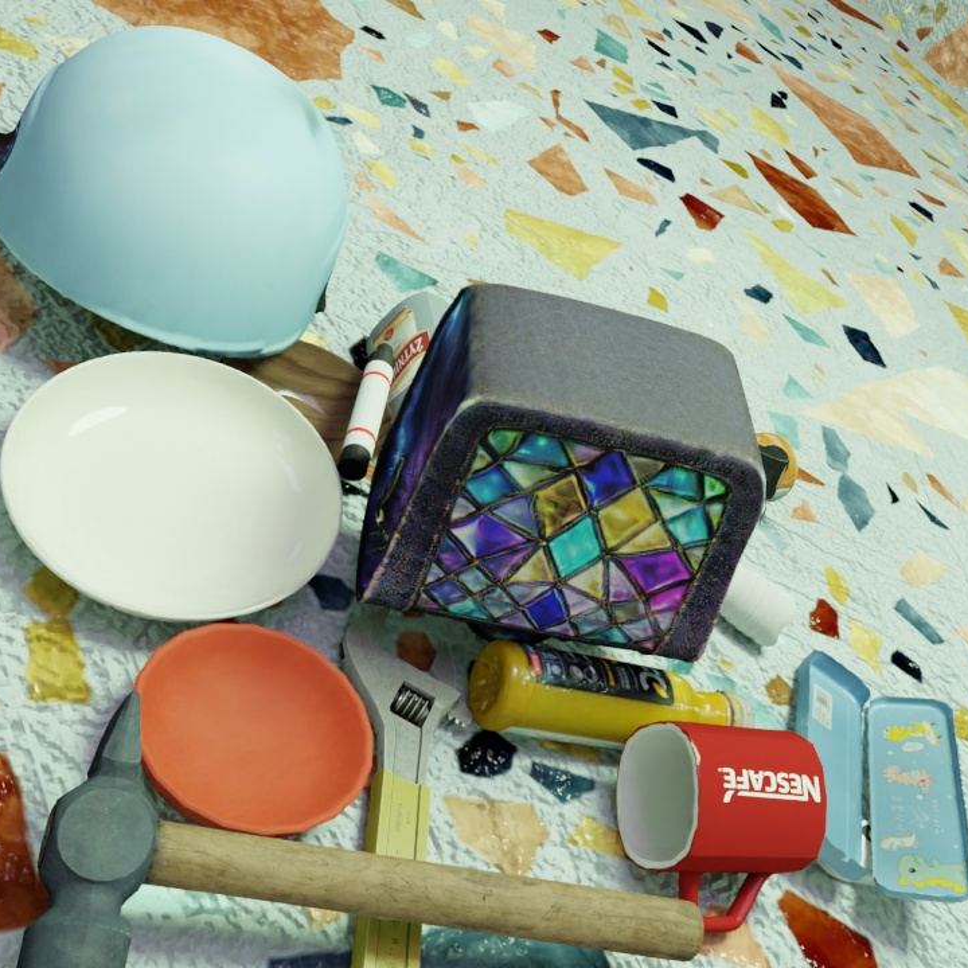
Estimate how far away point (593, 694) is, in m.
0.734
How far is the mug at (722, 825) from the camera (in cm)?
72.0
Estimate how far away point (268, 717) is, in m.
0.597
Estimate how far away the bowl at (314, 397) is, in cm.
81.0
